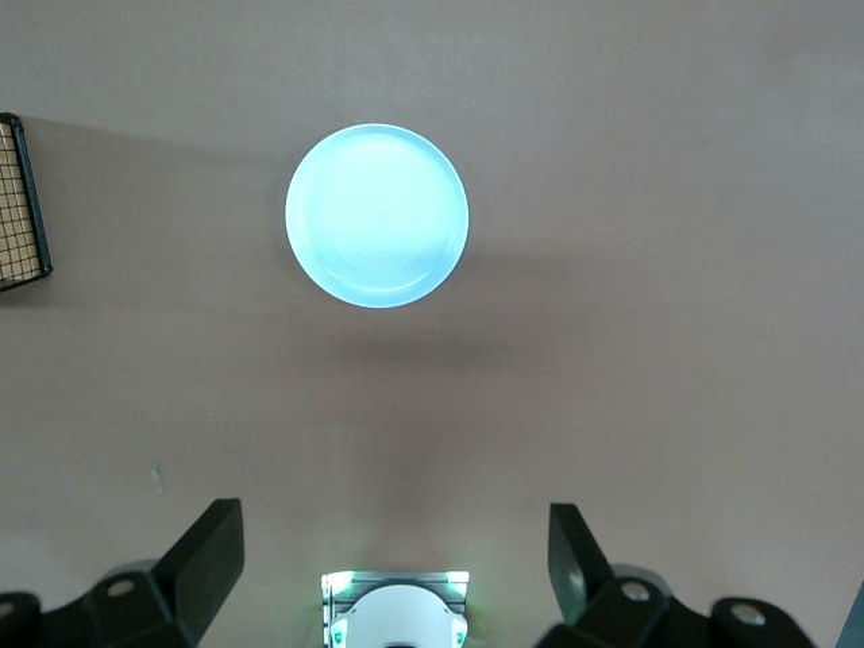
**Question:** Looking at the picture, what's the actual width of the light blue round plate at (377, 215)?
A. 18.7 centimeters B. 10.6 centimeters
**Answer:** A

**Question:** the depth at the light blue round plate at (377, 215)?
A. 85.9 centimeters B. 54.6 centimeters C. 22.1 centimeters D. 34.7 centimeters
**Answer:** B

